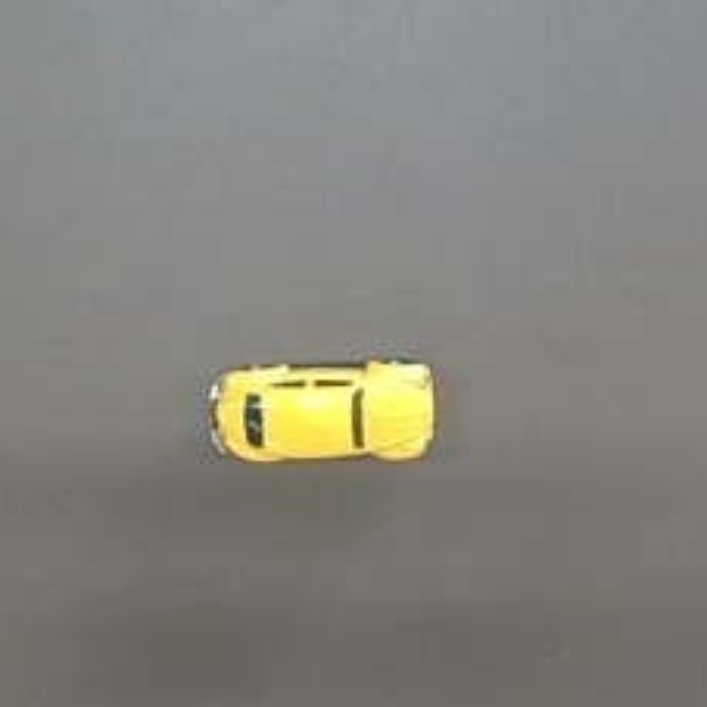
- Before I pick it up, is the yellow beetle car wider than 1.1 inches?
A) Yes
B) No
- A
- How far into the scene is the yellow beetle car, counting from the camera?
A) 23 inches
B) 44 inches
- A
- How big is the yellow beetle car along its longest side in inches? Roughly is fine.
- 4 inches
